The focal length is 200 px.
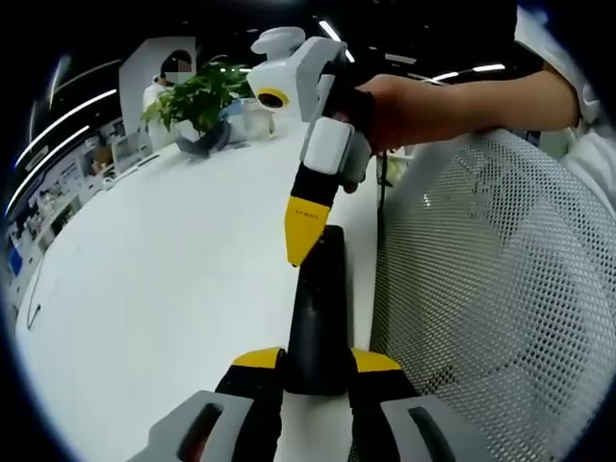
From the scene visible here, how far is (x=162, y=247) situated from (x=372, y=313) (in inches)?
10.08

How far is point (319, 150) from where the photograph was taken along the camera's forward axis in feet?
0.307

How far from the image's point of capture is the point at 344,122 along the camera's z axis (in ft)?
0.299

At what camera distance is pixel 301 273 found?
6.08 inches

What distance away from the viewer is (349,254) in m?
0.193

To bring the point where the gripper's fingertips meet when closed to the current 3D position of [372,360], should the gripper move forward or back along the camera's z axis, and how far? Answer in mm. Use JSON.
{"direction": "back", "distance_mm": 39}

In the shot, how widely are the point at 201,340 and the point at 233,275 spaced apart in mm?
69

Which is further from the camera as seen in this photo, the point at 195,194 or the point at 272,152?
the point at 272,152

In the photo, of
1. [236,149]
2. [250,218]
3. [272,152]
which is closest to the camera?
[250,218]

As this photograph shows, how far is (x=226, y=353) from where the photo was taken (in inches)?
4.89

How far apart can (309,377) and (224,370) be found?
68 millimetres

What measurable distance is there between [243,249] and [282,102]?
148 mm

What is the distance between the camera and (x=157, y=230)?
23.4 cm

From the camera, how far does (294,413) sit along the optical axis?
0.096m

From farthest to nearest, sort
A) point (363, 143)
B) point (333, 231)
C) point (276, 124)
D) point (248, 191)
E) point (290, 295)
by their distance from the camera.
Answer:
point (276, 124) > point (248, 191) > point (333, 231) > point (290, 295) > point (363, 143)

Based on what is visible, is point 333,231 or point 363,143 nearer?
point 363,143

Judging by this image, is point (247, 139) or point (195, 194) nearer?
point (195, 194)

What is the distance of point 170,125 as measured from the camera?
1.447 ft

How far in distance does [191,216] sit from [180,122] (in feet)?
1.526

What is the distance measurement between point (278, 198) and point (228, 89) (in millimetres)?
486

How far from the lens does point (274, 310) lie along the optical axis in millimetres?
153

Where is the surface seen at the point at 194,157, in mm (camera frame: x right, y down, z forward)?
(-375, -270, 492)

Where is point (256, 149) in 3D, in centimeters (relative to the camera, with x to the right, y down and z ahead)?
(-16.2, -25.2, 47.0)

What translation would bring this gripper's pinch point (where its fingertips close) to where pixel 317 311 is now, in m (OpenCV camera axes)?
(0.002, -0.008, 0.004)

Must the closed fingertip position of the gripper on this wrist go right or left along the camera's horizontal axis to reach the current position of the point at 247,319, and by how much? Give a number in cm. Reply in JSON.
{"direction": "left", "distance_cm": 5.3}

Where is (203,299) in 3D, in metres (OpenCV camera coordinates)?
(-0.103, 0.048, 0.157)

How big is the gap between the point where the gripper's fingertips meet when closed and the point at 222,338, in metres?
0.075
